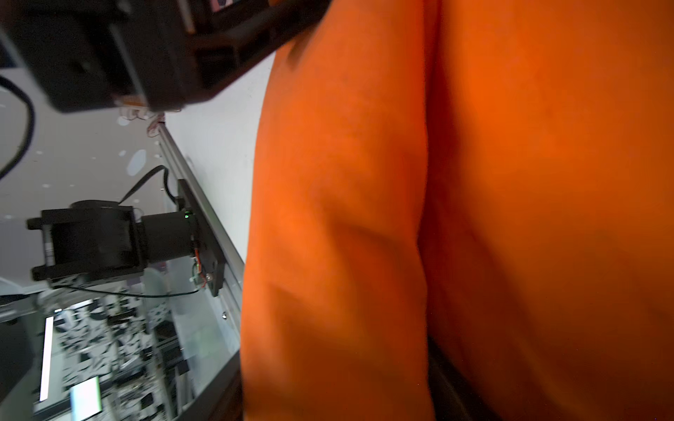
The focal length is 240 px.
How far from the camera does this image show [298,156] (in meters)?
0.069

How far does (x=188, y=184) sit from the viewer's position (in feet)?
1.234

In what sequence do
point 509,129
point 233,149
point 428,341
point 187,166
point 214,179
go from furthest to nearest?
1. point 187,166
2. point 214,179
3. point 233,149
4. point 428,341
5. point 509,129

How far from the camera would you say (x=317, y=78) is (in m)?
0.068

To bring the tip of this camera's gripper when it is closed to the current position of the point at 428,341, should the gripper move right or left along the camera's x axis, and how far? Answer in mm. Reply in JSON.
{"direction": "right", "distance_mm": 32}

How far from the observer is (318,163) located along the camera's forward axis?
0.214 ft

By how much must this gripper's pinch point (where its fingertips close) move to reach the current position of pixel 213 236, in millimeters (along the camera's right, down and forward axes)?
(-163, -17, 216)

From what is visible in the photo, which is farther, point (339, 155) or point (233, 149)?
point (233, 149)

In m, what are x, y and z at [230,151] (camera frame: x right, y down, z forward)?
(-0.109, -0.055, 0.242)

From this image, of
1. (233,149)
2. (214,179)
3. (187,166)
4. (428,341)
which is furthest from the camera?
(187,166)

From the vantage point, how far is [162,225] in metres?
0.316

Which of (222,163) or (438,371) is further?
(222,163)

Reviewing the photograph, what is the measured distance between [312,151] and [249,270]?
4.2 centimetres

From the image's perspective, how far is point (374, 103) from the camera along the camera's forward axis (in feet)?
0.197

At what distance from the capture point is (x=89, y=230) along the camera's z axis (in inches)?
10.09

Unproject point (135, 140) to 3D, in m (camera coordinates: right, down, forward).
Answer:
(-0.458, -0.144, 0.535)

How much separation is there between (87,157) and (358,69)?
0.686 m

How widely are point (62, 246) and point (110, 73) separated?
11.40 inches

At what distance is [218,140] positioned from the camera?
26.5 cm

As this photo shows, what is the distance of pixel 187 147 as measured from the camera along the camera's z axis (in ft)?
1.228

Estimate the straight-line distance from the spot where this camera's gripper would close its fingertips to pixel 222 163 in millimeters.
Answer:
234

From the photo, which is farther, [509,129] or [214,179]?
[214,179]

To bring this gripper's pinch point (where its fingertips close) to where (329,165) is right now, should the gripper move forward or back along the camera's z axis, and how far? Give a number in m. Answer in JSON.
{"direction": "back", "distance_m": 0.031}

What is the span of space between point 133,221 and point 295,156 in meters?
0.330

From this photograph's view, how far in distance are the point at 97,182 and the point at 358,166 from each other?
701 mm

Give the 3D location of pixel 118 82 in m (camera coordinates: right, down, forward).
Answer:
(-0.061, -0.033, 0.066)
